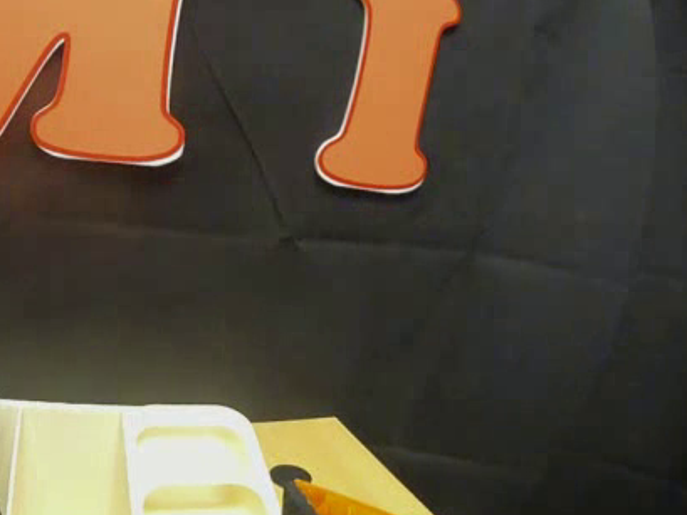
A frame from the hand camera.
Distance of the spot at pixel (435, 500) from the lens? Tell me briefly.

I'd say 87.9cm.

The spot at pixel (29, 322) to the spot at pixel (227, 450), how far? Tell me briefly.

Roughly 29.1cm in a straight line.

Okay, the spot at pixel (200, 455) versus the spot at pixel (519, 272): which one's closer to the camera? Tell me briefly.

The closer one is the spot at pixel (200, 455).

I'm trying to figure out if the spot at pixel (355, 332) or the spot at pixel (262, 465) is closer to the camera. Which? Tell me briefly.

That's the spot at pixel (262, 465).

